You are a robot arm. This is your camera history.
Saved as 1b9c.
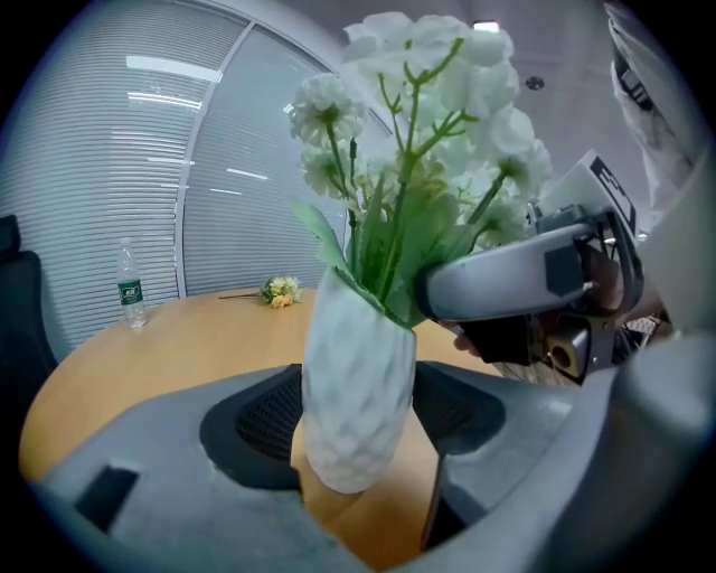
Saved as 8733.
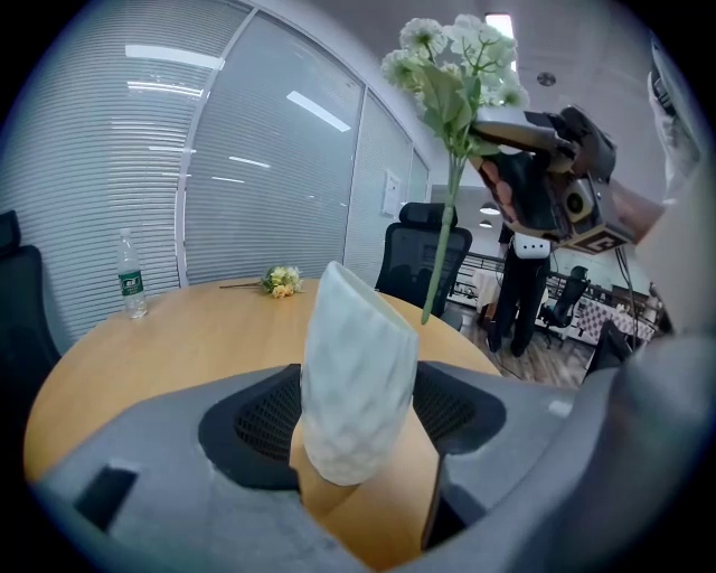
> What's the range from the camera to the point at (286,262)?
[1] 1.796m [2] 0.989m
[2]
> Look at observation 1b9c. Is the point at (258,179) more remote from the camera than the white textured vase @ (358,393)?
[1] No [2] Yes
[2]
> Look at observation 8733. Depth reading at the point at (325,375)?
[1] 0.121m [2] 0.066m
[2]
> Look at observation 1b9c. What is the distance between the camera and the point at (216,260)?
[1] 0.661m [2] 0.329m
[1]
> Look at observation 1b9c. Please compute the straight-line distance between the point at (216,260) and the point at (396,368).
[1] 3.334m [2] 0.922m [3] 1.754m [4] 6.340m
[2]
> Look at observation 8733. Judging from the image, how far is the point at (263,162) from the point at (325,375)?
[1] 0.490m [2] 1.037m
[2]
